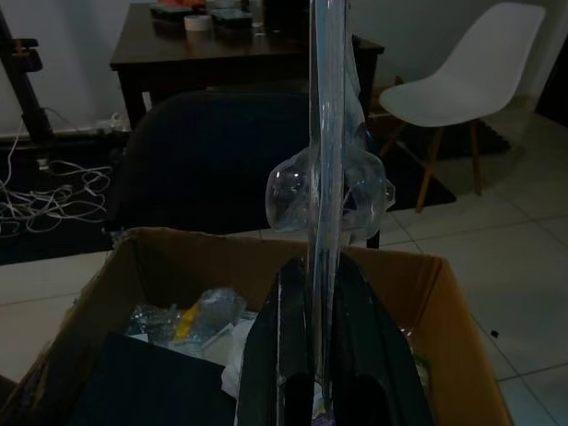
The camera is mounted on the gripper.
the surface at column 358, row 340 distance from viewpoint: 2.9 inches.
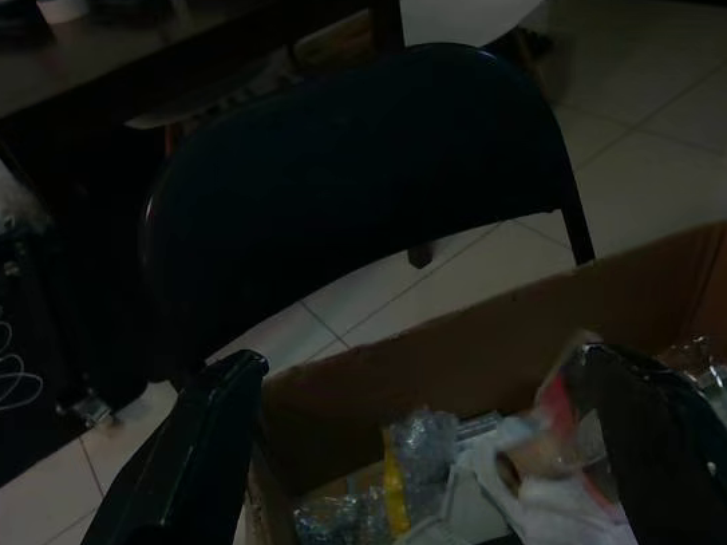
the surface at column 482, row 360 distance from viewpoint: 19.9 inches.
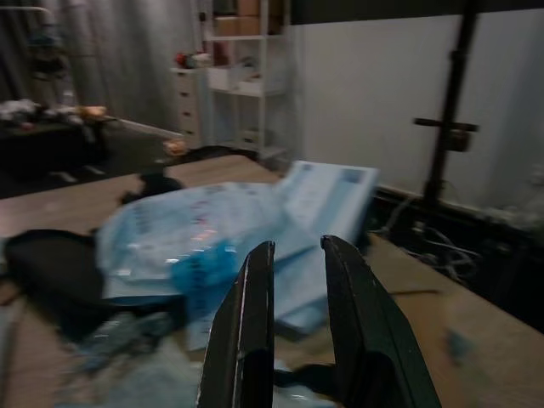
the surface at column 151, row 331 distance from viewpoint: 10.7 inches.
